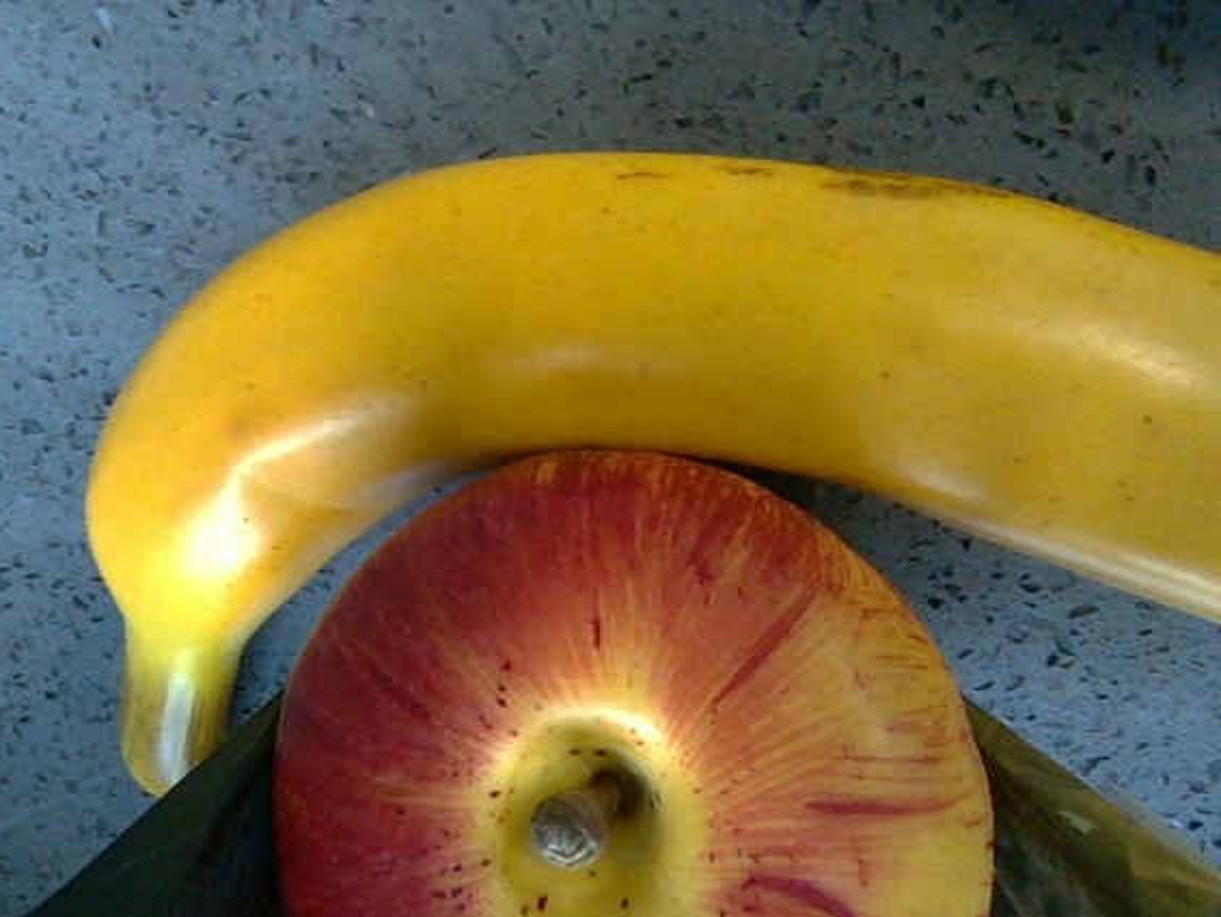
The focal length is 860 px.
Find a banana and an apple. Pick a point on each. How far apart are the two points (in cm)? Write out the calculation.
Banana: at (984, 357), depth ~ 8.3 cm
Apple: at (628, 764), depth ~ 7.0 cm
Difference in the image plane ~ 5.1 cm
Depth difference = 8.3 - 7.0 = 1.3 cm
Distance = sqrt(difference in the image plane**2 + depth difference**2) = sqrt(5.1**2 + 1.3**2) = 5.3 cm
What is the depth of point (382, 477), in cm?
10.2
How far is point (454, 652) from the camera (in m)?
0.071
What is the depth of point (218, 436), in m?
0.103
